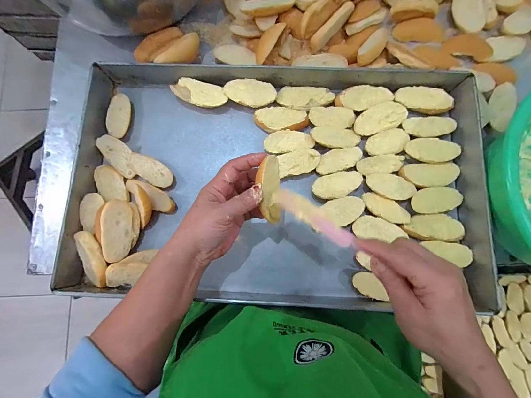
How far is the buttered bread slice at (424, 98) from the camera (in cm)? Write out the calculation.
Opposite edges: (394, 96), (454, 104)
True size ~ 10.0 cm
Apparent size = sqrt((454 - 394)**2 + (104 - 96)**2) = 61 px
Focal length ~ 250 px
Distance from the camera = focal length * true size / apparent size = 250 * 10.0 / 61 = 41.0 cm
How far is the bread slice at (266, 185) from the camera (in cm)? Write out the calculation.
Opposite edges: (267, 155), (271, 223)
True size ~ 8.1 cm
Apparent size = sqrt((271 - 267)**2 + (223 - 155)**2) = 68 px
Distance from the camera = focal length * true size / apparent size = 250 * 8.1 / 68 = 29.8 cm
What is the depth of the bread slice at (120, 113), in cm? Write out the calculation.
Opposite edges: (123, 93), (114, 137)
True size ~ 7.7 cm
Apparent size = sqrt((123 - 114)**2 + (137 - 93)**2) = 45 px
Distance from the camera = focal length * true size / apparent size = 250 * 7.7 / 45 = 42.8 cm
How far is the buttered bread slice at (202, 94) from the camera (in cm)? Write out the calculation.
Opposite edges: (170, 85), (227, 101)
True size ~ 10.2 cm
Apparent size = sqrt((227 - 170)**2 + (101 - 85)**2) = 59 px
Distance from the camera = focal length * true size / apparent size = 250 * 10.2 / 59 = 43.2 cm
